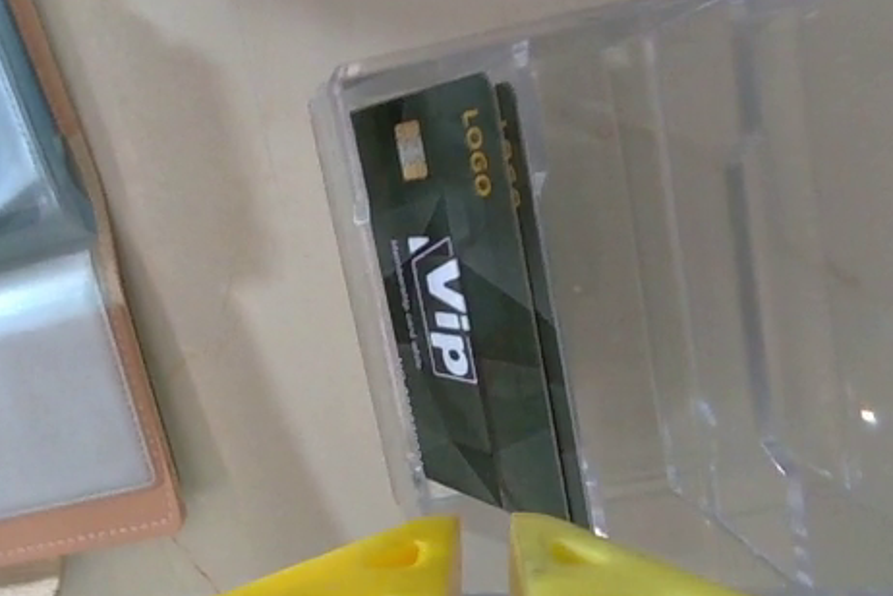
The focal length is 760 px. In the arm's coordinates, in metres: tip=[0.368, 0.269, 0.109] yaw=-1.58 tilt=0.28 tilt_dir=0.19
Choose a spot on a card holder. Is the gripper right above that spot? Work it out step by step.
Card holder: pixel (12, 440)
Going straight down, the gripper lands at: (501, 399)
Error right in the image ≈ -0.124 m
Error up in the image ≈ -0.026 m
Image right, in the arm's axes = (cos(yaw), sin(yaw)) = (cos(-1.58), sin(-1.58)) = (-0.009, -1.000)
Image up, in the arm's axes = (-sin(yaw), cos(yaw)) = (1.000, -0.009)
Move = error right × image right + error up × image up = -0.124 × (-0.009, -1.000) + (-0.026) × (1.000, -0.009) = (-0.025, 0.124) m
Target = tip + move = (0.368, 0.269) + (-0.025, 0.124) = (0.343, 0.393) m
Distance to move = √((-0.025)² + 0.124²) = 0.126 m
Lined up (within 0.02 m)? 0.126 ≥ 0.02, so no
